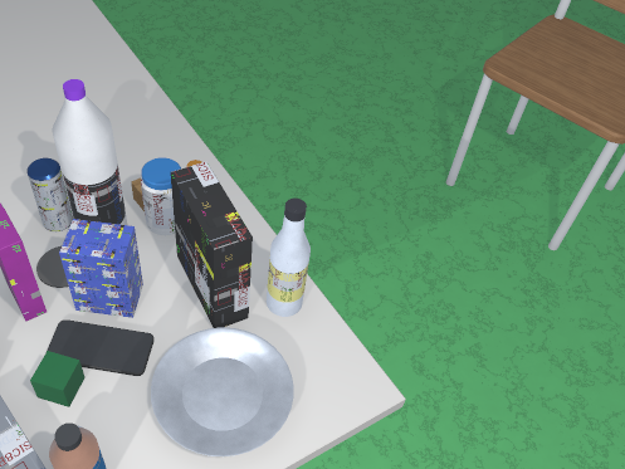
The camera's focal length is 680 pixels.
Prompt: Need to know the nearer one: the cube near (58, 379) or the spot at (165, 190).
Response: cube near (58, 379)

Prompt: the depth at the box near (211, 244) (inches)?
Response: 36.1

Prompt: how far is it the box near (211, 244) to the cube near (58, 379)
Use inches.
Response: 11.4

